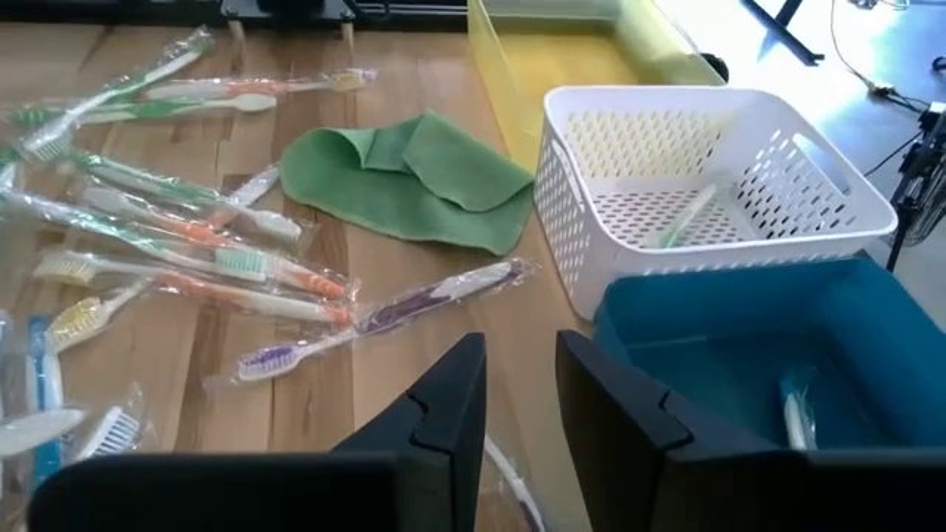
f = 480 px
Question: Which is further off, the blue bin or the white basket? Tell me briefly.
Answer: I'd go with the white basket.

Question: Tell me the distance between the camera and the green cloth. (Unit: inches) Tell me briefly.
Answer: It's about 14.4 inches away.

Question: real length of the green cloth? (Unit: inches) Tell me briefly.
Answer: It's about 6.8 inches long.

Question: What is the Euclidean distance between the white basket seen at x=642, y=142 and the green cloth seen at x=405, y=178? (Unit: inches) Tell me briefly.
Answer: Just about 7.2 inches.

